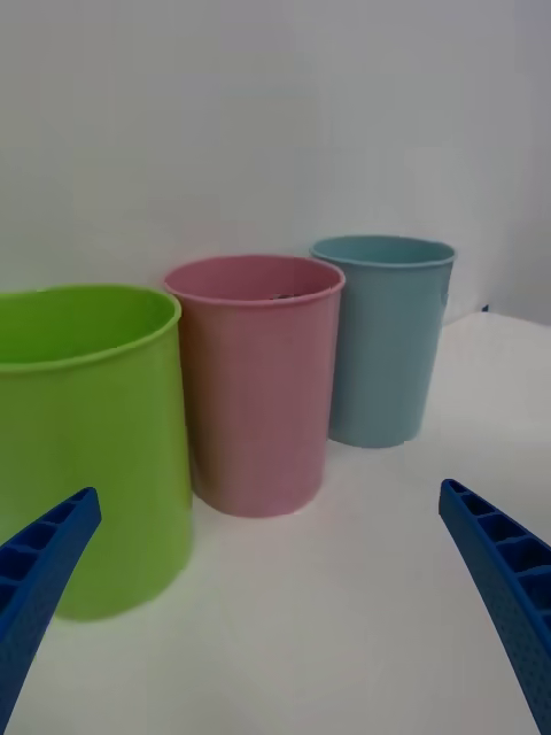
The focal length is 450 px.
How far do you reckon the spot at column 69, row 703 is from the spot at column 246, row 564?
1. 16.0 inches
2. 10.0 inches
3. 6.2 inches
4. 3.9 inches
3

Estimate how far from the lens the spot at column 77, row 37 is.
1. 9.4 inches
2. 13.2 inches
2

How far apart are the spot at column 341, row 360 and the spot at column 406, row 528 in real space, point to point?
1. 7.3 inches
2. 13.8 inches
1

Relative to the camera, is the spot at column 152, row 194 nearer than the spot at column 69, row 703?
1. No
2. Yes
1

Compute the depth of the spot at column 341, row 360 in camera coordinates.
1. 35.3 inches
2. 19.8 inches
2

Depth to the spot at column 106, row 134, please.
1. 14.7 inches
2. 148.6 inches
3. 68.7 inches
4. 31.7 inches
1

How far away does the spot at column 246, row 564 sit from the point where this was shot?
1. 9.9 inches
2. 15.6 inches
2

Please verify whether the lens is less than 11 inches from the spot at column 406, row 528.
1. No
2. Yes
1

